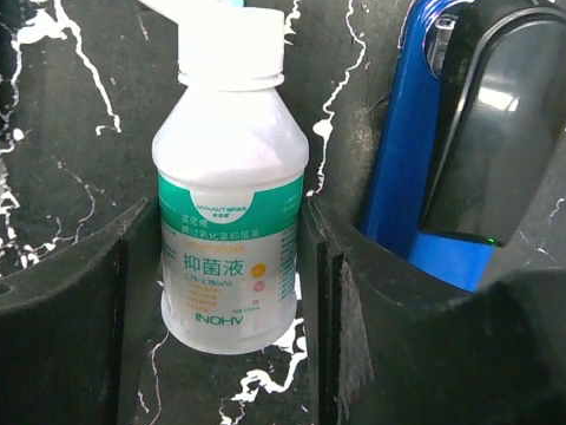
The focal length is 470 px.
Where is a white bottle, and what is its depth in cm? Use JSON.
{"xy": [230, 148], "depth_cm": 11.8}
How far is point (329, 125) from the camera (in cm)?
17.4
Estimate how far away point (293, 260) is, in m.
0.139
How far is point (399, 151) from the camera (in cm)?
16.4
